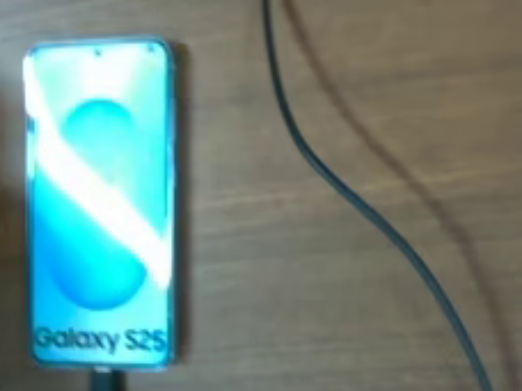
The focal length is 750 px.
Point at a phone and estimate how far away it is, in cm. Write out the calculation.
Location: (101, 81)
Opposite edges: (98, 43), (104, 367)
Size in pixels = √((104 − 98)² + (367 − 43)²) = 324 px
Actual size ≈ 14.5 cm
Depth = focal length × actual size ÷ size in pixels = 750 × 14.5 ÷ 324 = 33.6 cm
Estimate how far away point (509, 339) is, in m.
0.31
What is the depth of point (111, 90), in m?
0.33
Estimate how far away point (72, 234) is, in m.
0.33
